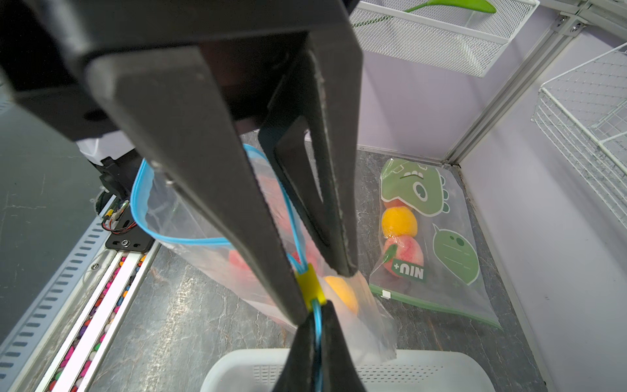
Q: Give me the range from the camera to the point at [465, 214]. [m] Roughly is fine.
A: The point at [465, 214] sits about 0.51m away.
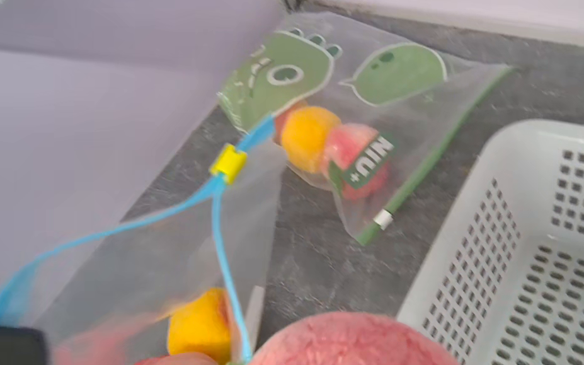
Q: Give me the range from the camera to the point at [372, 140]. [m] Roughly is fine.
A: The point at [372, 140] sits about 0.43m away.
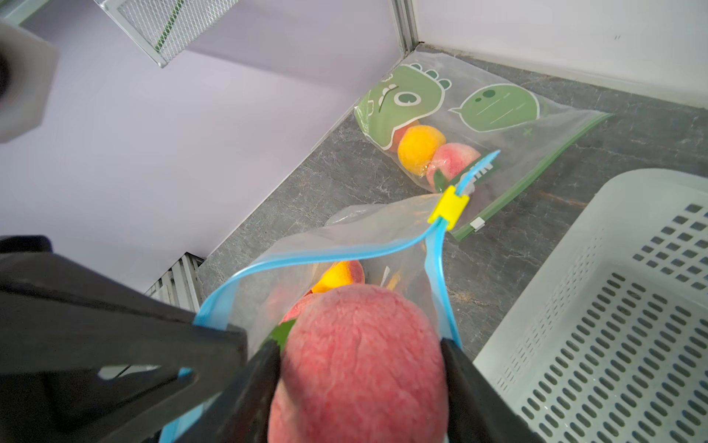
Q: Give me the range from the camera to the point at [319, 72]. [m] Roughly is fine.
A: The point at [319, 72] sits about 0.54m away.
